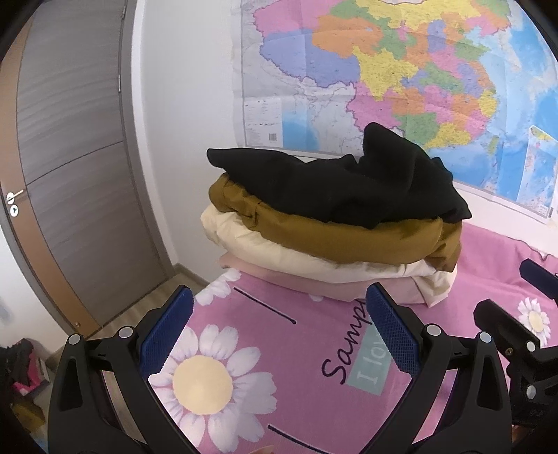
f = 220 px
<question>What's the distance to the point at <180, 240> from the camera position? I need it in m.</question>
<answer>roughly 1.146 meters</answer>
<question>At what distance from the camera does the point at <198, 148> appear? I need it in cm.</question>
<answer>roughly 71.8 centimeters</answer>
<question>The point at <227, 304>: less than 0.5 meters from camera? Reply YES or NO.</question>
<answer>YES</answer>
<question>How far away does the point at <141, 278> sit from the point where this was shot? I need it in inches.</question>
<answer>roughly 44.6 inches</answer>
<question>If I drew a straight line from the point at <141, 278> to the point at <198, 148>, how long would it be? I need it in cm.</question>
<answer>roughly 92.7 centimeters</answer>
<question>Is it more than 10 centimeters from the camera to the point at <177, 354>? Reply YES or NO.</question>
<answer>YES</answer>
